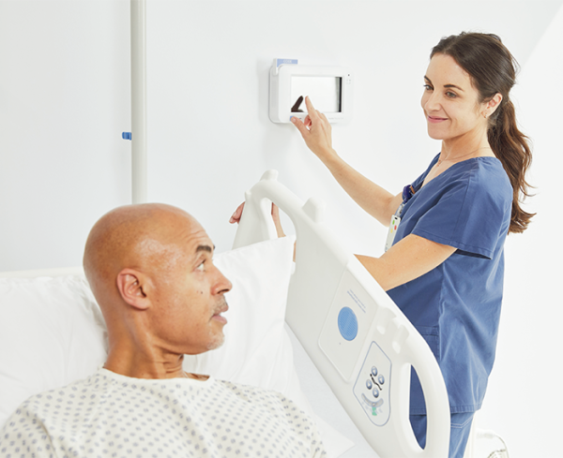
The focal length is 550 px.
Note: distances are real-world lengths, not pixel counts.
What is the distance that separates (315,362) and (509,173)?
744 millimetres

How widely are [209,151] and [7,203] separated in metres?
0.56

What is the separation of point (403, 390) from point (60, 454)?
22.1 inches

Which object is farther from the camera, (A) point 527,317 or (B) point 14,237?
(A) point 527,317

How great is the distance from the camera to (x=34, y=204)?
4.66 feet

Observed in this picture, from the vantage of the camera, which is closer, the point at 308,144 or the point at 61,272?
the point at 61,272

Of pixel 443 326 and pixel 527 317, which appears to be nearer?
pixel 443 326

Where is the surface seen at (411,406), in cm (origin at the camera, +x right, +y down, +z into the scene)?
(30, 41, 128)

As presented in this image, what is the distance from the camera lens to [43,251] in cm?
145

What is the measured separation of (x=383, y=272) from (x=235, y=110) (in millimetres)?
719

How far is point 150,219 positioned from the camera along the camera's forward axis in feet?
2.99

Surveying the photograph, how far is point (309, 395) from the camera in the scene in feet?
3.92

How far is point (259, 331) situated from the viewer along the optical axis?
117 cm

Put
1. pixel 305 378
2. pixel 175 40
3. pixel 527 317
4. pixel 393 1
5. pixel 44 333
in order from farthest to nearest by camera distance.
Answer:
pixel 527 317 → pixel 393 1 → pixel 175 40 → pixel 305 378 → pixel 44 333

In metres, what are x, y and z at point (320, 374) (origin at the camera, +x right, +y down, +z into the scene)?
(0.09, 0.33, 1.23)

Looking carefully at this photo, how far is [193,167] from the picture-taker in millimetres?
1597

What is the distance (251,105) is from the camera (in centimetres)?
164

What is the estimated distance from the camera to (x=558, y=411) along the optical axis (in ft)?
7.68

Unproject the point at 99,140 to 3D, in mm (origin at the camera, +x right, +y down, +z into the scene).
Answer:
(-484, -237, 1463)

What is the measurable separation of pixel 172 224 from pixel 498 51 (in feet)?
2.91

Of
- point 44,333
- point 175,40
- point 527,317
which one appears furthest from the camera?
point 527,317

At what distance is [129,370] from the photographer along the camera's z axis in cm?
93

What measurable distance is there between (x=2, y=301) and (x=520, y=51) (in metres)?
1.94
